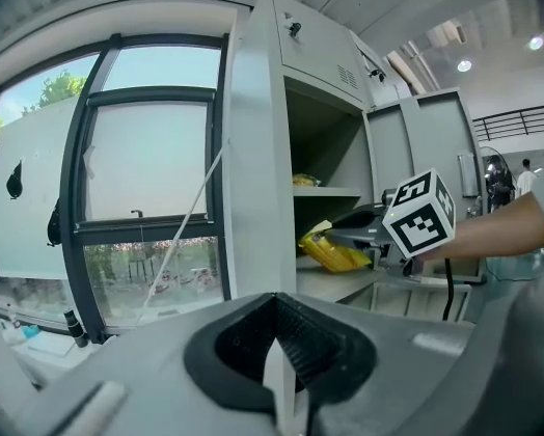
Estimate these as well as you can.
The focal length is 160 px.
depth offset the spot at pixel column 152, row 293 relative to the spot at pixel column 292, row 195 = 24 cm
the spot at pixel column 196, row 173 / the spot at pixel column 152, row 293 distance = 66 cm
the spot at pixel column 246, row 238 camera depth = 41 cm
dist the spot at pixel column 246, row 238 to the spot at pixel column 236, row 191 = 18 cm
the spot at pixel column 350, row 318 camera distance = 6 cm
camera depth of the spot at pixel column 236, row 191 = 50 cm
the spot at pixel column 196, row 173 depth from viewpoint = 84 cm
